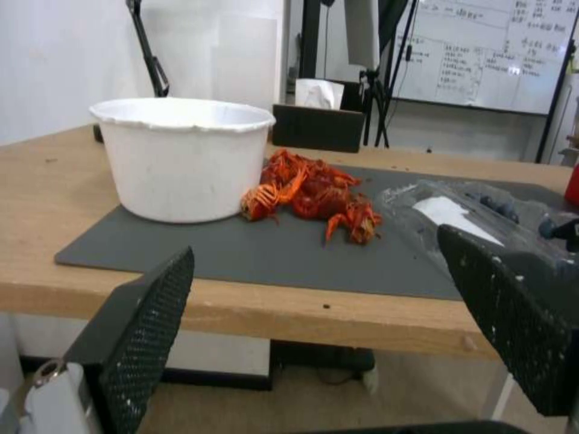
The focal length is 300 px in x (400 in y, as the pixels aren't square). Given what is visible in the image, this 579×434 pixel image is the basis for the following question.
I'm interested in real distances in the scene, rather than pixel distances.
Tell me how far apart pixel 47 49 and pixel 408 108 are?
2.63 meters

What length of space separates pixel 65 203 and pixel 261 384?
916 millimetres

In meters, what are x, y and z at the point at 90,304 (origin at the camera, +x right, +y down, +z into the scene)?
(-0.161, 0.051, 0.237)

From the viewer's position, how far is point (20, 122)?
2.702 ft

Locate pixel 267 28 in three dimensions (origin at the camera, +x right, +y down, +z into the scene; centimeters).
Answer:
(-5.3, -35.9, 72.9)

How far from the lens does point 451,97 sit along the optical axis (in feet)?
8.11

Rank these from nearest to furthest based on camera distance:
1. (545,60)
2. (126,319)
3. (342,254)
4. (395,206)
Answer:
(126,319) → (342,254) → (395,206) → (545,60)

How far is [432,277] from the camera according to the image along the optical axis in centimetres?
29.2

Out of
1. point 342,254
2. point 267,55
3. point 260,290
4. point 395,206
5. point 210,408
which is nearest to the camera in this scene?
point 260,290

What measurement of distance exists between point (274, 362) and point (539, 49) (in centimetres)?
283.8

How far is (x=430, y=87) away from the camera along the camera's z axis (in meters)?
2.45

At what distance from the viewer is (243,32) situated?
0.74 meters

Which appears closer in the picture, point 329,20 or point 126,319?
point 126,319

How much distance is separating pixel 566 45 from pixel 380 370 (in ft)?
8.77

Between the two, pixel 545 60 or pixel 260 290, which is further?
pixel 545 60

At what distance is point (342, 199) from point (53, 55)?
86.8 cm

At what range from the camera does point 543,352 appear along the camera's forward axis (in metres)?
0.07

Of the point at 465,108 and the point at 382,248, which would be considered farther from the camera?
the point at 465,108

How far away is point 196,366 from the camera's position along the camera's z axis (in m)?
1.12

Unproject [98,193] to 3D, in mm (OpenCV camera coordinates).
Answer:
(-264, -28, 403)

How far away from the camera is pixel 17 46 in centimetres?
76.9

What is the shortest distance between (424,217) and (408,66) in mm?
2380

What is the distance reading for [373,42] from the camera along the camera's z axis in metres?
1.23
